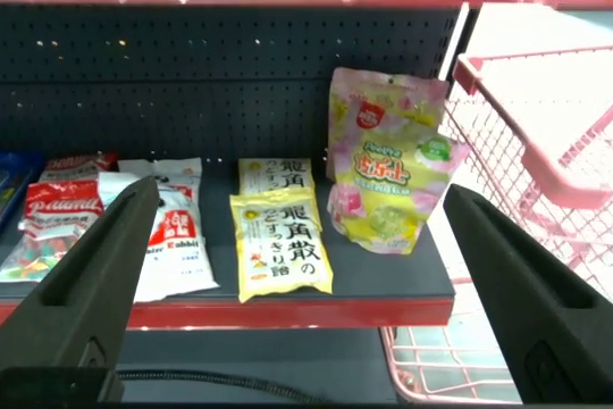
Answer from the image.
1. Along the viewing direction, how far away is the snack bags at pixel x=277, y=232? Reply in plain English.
The depth is 54.3cm.
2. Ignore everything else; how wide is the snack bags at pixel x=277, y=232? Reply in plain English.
Maybe 11.7cm.
